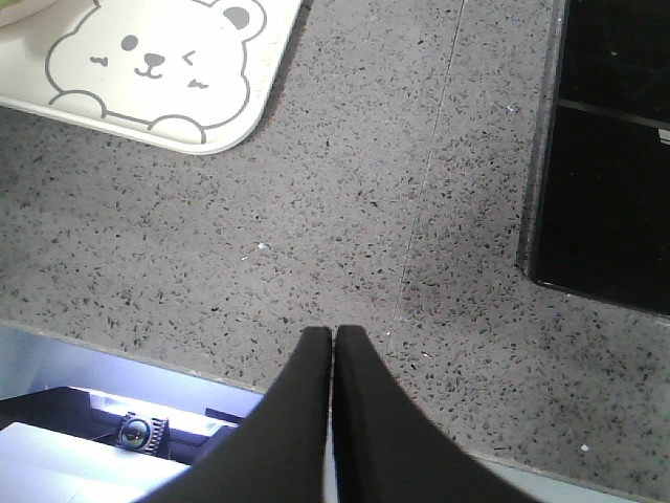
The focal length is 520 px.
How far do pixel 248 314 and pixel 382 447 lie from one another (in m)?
0.167

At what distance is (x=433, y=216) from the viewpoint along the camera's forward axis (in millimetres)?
250

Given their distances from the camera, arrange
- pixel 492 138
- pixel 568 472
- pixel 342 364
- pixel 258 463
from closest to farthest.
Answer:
1. pixel 258 463
2. pixel 342 364
3. pixel 568 472
4. pixel 492 138

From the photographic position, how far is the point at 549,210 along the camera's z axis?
24.6cm

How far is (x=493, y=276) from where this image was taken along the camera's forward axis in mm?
240

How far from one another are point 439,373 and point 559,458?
0.058 metres

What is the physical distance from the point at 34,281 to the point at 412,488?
0.753 feet

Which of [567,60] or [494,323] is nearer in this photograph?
[494,323]

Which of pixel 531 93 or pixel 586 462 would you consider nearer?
pixel 586 462

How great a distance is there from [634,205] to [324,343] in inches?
8.19

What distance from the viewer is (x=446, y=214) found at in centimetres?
25.1

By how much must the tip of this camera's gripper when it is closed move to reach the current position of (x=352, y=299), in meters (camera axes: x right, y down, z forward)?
(0.006, 0.000, 0.113)

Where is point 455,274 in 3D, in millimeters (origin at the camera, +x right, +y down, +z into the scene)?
(55, 19, 240)

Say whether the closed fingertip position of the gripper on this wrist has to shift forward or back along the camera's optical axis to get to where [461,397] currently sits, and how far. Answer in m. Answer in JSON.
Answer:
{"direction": "forward", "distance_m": 0.099}

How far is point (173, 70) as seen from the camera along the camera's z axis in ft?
0.911

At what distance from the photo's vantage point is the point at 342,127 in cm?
26.8

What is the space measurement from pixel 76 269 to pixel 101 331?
1.28 inches

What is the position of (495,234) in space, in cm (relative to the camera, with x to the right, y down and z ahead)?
(7.6, 0.1, 24.8)

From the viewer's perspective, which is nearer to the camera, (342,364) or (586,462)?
(342,364)

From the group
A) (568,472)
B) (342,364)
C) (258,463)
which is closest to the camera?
(258,463)

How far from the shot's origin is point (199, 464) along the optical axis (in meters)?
0.065

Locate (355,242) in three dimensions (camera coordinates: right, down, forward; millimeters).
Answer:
(8, 5, 244)

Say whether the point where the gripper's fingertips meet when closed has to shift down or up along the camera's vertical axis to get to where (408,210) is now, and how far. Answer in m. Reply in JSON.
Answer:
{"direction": "up", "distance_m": 0.041}

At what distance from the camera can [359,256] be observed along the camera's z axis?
0.792ft

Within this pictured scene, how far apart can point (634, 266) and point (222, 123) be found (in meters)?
0.210

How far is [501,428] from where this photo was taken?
0.216m

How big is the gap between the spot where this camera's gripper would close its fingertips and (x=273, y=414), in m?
0.043
